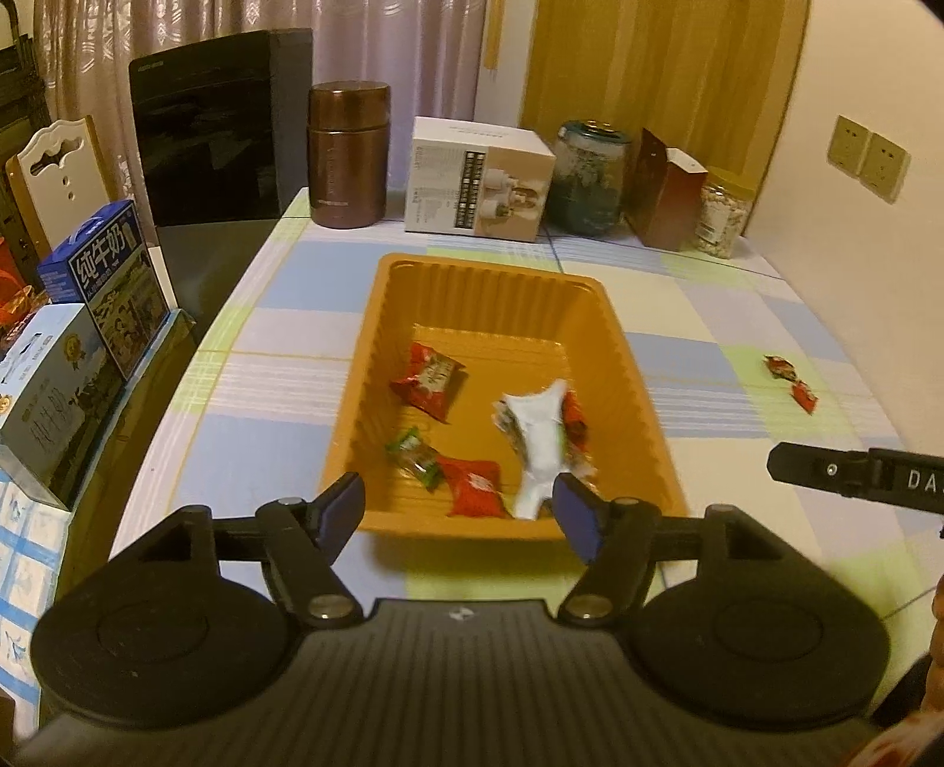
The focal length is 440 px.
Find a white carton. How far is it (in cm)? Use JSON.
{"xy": [481, 176], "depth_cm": 51.4}
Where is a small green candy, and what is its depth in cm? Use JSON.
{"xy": [416, 457], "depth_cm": 29.7}
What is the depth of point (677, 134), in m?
0.605
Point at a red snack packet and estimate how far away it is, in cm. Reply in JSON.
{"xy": [427, 384], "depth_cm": 33.4}
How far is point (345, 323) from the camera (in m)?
0.417
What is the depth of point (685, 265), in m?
0.598
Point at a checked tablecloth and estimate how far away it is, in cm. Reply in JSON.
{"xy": [294, 377], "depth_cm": 35.7}
